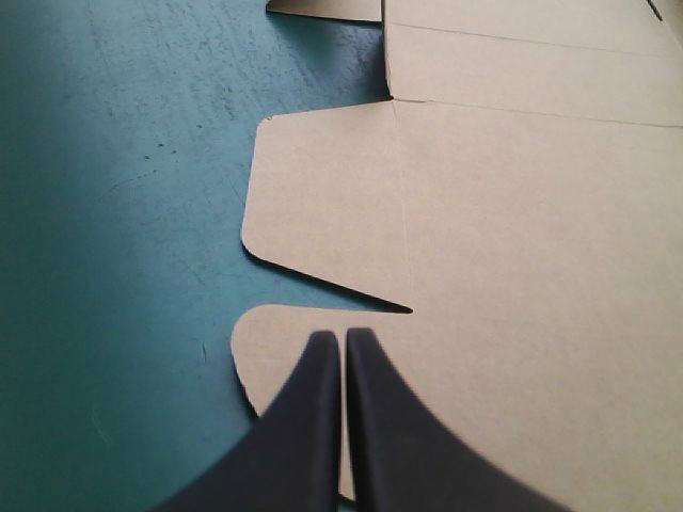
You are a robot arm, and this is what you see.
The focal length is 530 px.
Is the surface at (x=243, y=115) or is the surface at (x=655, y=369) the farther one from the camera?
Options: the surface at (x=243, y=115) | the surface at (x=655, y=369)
the surface at (x=243, y=115)
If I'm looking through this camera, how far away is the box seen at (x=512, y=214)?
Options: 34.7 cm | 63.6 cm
34.7 cm
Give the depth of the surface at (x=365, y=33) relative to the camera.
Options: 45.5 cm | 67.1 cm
45.5 cm
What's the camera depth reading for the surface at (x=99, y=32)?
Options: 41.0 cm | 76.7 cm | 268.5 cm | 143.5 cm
41.0 cm
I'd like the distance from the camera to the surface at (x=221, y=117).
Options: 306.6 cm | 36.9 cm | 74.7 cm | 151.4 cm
36.9 cm
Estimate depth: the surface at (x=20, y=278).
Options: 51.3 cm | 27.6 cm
27.6 cm
